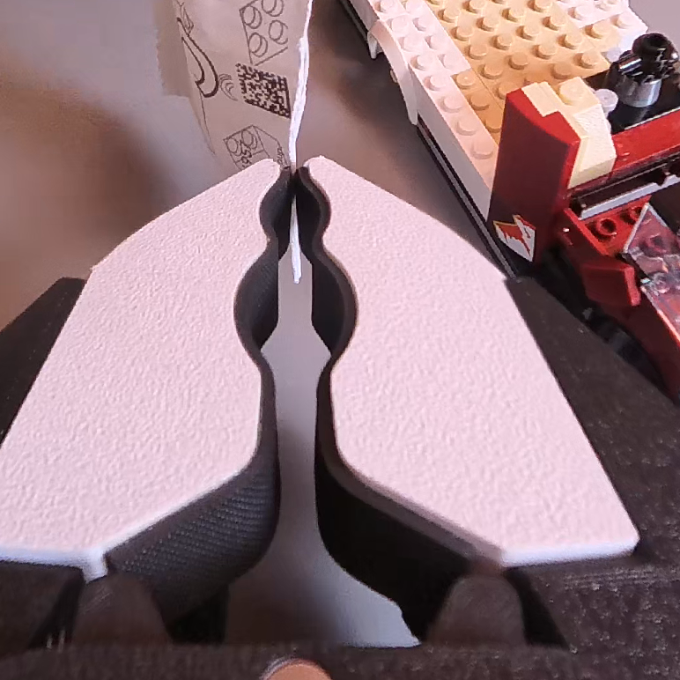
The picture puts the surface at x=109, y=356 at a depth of 8 centimetres.
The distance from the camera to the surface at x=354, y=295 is 9 centimetres.
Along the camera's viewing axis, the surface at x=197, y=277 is 9 centimetres out.
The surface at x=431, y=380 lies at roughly 8 centimetres from the camera.
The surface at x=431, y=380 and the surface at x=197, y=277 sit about 3 centimetres from each other.
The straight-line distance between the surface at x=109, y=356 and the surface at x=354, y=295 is 3 centimetres.
